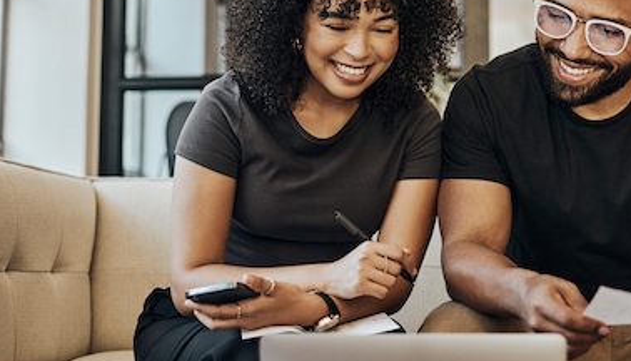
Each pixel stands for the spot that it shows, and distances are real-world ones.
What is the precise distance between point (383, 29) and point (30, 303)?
2.81 ft

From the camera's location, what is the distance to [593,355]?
1.23 metres

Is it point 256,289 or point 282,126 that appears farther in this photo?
point 282,126

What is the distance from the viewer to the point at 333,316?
128 cm

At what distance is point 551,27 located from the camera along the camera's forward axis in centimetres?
138

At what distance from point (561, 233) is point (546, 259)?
0.06m

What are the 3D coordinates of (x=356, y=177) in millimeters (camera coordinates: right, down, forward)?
(74, -4, 1426)

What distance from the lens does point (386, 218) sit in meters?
1.45

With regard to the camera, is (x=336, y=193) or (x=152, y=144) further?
(x=152, y=144)

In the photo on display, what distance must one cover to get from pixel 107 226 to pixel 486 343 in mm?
1426

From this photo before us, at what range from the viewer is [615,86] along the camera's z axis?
1.37 metres

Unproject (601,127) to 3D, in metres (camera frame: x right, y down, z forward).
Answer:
(0.51, -0.09, 1.37)

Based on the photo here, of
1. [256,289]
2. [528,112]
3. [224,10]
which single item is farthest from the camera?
[224,10]

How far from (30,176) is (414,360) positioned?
1.20 metres

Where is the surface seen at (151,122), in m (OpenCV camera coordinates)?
(-0.70, -0.25, 3.59)

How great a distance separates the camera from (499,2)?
21.8 ft

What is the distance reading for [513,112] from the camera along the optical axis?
1415 millimetres

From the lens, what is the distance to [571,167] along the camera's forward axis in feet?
4.50

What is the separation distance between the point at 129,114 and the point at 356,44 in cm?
237

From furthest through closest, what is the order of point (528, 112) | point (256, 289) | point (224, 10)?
1. point (224, 10)
2. point (528, 112)
3. point (256, 289)

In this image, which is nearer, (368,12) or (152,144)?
(368,12)

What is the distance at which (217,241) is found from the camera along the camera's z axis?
1.38 metres

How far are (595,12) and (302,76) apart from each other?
535 mm
